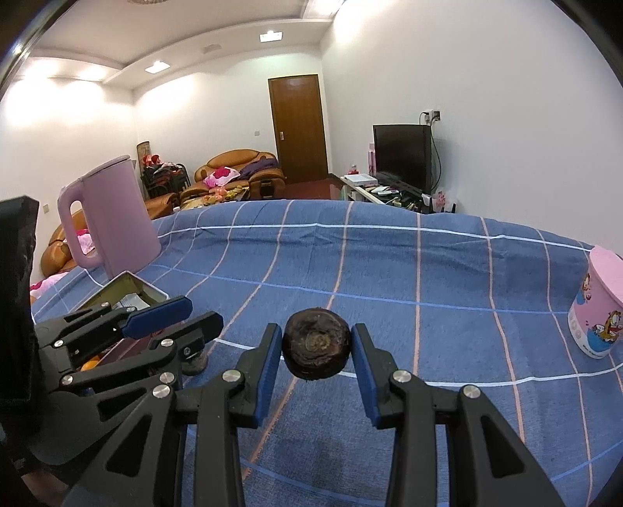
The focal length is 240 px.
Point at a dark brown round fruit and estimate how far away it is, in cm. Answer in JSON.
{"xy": [316, 357], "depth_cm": 10.8}
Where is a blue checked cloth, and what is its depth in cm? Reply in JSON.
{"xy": [389, 273], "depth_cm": 25.7}
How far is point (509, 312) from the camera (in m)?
0.187
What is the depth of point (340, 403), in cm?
14.9
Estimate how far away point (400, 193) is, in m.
1.569
